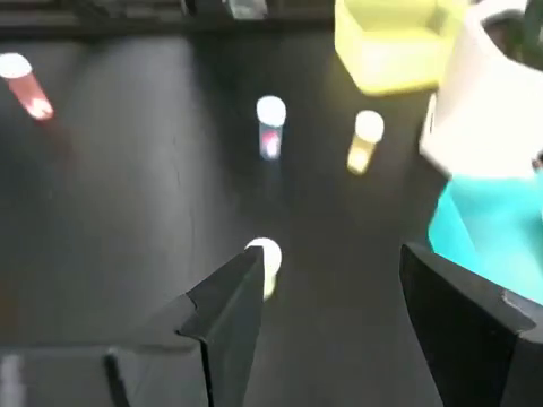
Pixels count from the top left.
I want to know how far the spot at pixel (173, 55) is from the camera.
471 millimetres.
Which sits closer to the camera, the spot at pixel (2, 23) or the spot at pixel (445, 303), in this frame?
The spot at pixel (445, 303).
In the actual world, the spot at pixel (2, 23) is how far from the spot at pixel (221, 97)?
284 millimetres.
